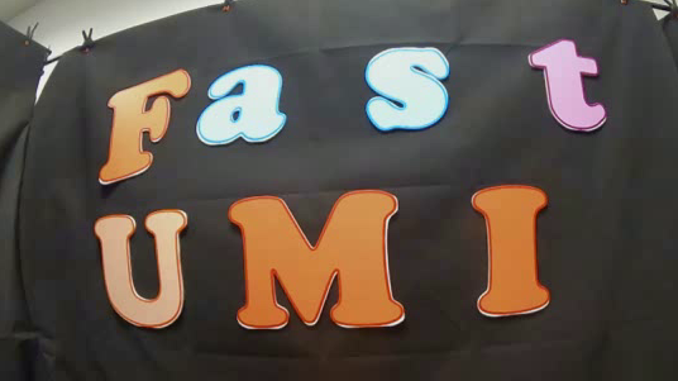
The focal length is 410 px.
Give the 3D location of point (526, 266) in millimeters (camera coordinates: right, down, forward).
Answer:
(389, 179, 787)

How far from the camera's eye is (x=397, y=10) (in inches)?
40.66

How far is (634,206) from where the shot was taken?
2.520 feet

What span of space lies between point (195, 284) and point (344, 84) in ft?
2.091

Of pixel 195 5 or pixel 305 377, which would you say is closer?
pixel 305 377

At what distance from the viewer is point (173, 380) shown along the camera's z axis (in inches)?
34.66

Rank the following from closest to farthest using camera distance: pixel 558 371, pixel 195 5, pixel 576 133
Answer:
pixel 558 371, pixel 576 133, pixel 195 5

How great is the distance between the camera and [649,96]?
82.8cm

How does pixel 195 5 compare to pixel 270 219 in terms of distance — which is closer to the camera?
pixel 270 219

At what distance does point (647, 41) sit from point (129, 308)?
162.3 centimetres

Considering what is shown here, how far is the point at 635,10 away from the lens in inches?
35.71

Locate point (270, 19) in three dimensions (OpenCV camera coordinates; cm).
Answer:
(-22.9, -56.4, 110.3)

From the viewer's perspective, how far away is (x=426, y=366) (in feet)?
2.539

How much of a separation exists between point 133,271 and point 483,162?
905 mm

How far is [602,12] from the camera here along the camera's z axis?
0.924m

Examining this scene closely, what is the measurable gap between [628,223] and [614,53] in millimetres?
544

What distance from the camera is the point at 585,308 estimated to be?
74.0 cm

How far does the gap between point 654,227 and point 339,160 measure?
0.749 meters

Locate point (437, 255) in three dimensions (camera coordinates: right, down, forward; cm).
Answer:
(20.0, 15.2, 82.8)

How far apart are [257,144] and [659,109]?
101.2 cm

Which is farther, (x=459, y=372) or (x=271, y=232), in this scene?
(x=271, y=232)

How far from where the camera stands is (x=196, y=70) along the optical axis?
1096mm

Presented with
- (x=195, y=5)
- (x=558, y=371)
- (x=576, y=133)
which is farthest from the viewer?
(x=195, y=5)
